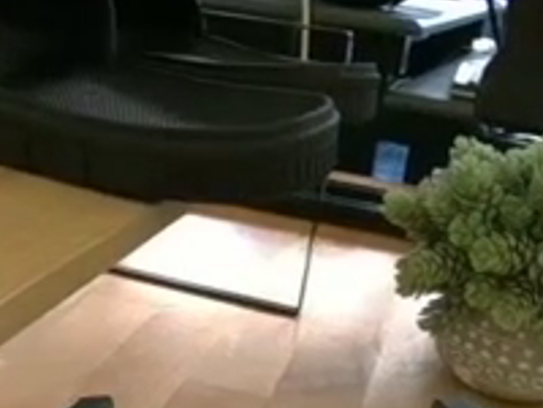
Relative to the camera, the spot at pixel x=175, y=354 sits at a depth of 0.492 m.
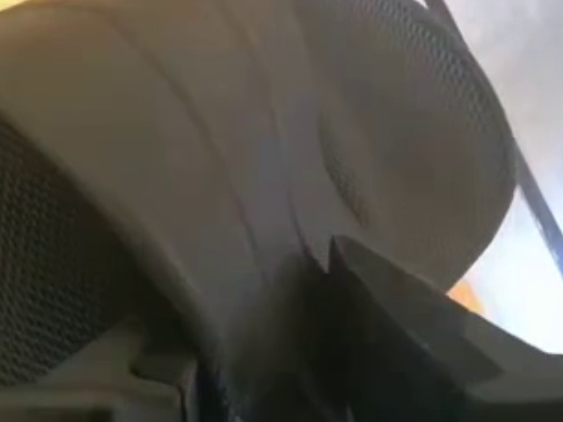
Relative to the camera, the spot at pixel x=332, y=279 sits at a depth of 0.102 m.
